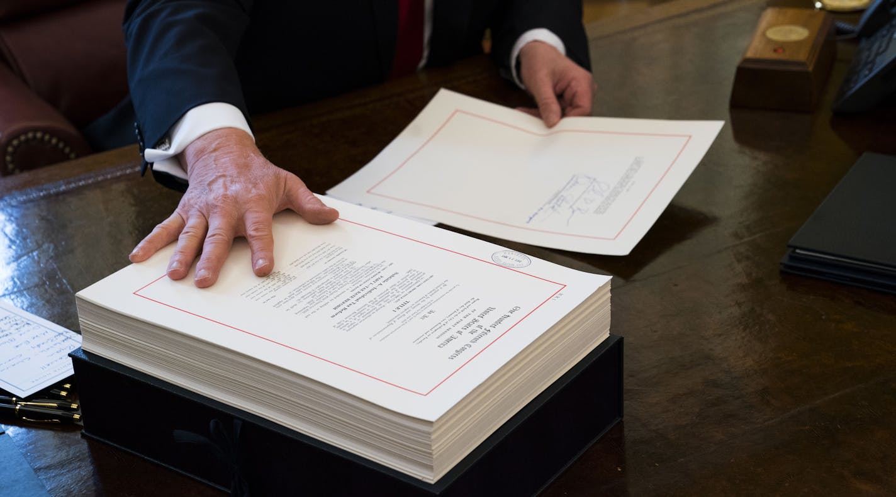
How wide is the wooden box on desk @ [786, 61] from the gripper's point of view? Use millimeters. ~97 mm
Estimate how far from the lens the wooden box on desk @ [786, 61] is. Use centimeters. ~155.0 cm
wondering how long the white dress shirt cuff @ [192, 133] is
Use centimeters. ~9.9 cm
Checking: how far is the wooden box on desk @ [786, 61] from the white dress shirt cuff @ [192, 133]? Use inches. ~25.8 in
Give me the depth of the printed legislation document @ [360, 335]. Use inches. ~38.8 in
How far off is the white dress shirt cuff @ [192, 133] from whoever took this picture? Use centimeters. ~134.6 cm
